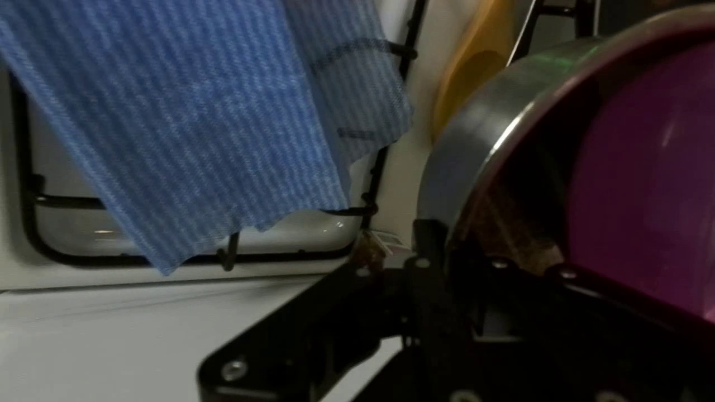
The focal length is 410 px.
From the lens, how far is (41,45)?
0.559 ft

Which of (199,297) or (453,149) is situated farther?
(199,297)

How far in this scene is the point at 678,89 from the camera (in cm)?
14.7

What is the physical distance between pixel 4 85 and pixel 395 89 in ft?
0.69

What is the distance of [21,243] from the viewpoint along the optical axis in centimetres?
24.1

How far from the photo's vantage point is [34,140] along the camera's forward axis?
224 mm

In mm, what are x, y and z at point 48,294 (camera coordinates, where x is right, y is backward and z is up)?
(-197, -260, -58)

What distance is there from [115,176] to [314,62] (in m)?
0.12

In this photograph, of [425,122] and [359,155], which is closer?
[359,155]

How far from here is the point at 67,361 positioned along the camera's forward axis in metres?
0.25

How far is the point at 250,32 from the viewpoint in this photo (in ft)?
0.62

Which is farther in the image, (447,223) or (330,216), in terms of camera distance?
(330,216)

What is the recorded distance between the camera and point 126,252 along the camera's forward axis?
0.894 feet

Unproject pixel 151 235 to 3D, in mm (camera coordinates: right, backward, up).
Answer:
(-115, -226, -18)

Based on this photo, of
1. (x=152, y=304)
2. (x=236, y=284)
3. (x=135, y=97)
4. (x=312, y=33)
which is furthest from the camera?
(x=236, y=284)

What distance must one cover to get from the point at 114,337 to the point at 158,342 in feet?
0.09

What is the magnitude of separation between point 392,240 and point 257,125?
0.18m

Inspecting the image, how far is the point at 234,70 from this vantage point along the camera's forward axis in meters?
0.20

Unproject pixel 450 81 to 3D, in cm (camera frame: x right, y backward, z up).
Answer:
(6.7, -30.3, 8.9)

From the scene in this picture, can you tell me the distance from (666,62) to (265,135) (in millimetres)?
177

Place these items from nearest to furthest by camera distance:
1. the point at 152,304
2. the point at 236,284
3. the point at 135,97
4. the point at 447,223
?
the point at 447,223, the point at 135,97, the point at 152,304, the point at 236,284

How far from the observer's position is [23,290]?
0.25 metres

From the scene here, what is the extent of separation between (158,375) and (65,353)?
0.181 feet
